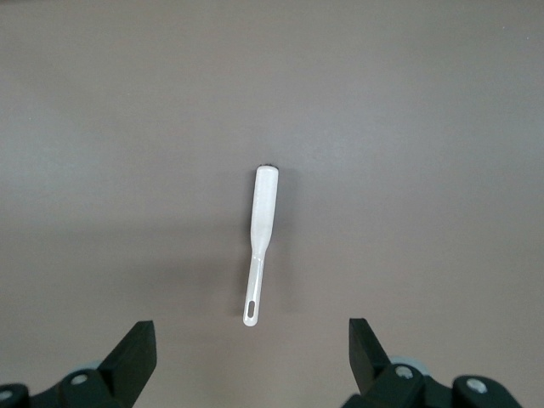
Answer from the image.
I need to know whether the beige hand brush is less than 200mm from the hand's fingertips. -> no
